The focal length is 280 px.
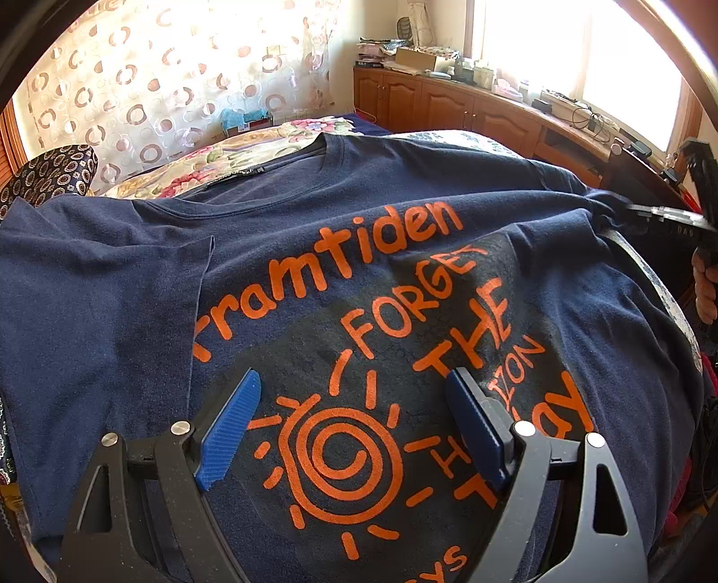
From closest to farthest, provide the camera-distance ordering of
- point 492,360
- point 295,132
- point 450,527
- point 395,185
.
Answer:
1. point 450,527
2. point 492,360
3. point 395,185
4. point 295,132

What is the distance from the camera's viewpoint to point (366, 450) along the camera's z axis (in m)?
0.104

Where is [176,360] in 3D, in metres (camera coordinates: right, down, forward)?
(-0.091, 0.031, 0.120)

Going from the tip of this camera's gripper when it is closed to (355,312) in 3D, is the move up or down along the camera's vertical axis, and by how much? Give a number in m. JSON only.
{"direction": "up", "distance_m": 0.029}

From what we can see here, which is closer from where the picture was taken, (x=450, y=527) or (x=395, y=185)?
(x=450, y=527)

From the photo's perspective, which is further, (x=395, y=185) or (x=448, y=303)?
(x=395, y=185)

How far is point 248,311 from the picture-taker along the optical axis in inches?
5.61

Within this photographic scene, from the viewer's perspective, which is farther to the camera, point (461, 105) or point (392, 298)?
point (461, 105)

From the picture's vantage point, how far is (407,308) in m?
0.145

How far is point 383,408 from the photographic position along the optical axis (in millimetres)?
115

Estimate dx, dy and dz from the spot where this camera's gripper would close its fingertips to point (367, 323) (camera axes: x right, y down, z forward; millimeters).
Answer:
(7, -23, 10)

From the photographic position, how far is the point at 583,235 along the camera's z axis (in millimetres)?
159

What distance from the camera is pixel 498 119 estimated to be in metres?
0.999

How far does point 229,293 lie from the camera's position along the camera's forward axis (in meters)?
0.145

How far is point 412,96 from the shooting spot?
135.9 centimetres

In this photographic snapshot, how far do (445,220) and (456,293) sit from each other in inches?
2.52

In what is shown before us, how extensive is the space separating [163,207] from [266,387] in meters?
0.192

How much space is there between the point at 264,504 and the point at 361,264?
0.135 meters

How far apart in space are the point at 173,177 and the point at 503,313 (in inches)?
46.32

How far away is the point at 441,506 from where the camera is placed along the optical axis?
0.086 metres

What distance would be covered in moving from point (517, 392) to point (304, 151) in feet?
0.922

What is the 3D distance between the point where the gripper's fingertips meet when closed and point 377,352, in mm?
16

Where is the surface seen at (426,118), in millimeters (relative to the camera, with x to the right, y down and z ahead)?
(442, -1104, 1365)

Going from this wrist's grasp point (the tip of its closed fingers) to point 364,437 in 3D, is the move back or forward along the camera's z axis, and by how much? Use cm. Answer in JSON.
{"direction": "back", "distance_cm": 2.4}

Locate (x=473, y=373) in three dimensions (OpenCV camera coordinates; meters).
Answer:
(0.052, 0.032, 0.110)

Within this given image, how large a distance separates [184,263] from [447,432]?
17.9cm

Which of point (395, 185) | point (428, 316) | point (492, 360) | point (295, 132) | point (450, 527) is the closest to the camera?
point (450, 527)
